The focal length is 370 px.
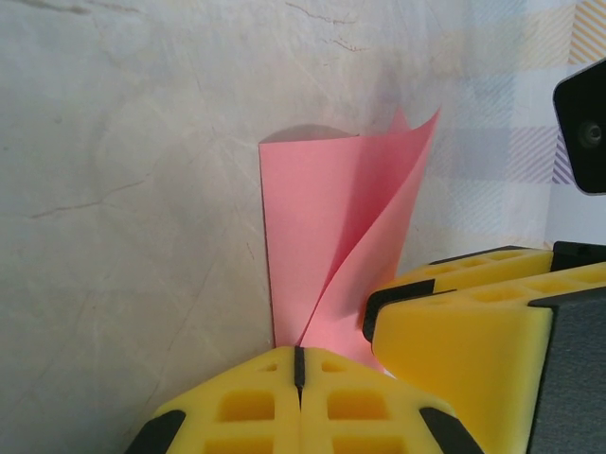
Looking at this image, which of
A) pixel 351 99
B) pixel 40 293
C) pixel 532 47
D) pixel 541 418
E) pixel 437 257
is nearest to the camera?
pixel 40 293

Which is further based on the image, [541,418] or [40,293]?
[541,418]

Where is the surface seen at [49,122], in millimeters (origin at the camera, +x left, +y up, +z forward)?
(34, 15, 51)

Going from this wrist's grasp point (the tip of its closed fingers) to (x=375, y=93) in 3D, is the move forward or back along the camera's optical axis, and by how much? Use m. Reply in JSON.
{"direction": "forward", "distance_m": 0.024}

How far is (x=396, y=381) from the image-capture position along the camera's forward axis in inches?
2.84

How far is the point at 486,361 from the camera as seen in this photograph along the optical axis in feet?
0.26

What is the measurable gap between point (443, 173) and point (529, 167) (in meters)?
0.24

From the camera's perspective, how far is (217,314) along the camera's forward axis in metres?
0.08

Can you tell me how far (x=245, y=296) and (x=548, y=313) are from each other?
62mm

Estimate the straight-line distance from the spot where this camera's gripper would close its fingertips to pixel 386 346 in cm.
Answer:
2.3

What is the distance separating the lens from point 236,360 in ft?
0.27

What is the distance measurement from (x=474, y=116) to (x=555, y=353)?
0.16 m

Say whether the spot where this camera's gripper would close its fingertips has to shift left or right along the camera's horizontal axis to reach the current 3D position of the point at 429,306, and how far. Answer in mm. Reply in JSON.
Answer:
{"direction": "right", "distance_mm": 31}

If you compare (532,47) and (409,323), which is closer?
(409,323)

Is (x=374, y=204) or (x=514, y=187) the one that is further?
(x=514, y=187)

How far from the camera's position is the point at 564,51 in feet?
1.49

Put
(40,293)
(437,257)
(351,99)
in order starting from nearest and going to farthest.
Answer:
(40,293) → (351,99) → (437,257)

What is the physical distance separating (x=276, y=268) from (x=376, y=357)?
3.7 centimetres

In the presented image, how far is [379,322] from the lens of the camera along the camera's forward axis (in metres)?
0.10

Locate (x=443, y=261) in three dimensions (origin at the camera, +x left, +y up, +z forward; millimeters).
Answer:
(-54, -12, 138)

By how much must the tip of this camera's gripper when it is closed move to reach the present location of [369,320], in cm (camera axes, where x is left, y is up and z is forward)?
(-2.2, 0.6, 2.4)

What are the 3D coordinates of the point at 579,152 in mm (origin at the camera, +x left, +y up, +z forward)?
(-98, 26, 127)

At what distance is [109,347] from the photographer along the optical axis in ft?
0.20

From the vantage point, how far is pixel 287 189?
9.0cm

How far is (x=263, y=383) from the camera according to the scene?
0.236ft

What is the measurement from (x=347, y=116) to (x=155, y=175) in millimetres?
62
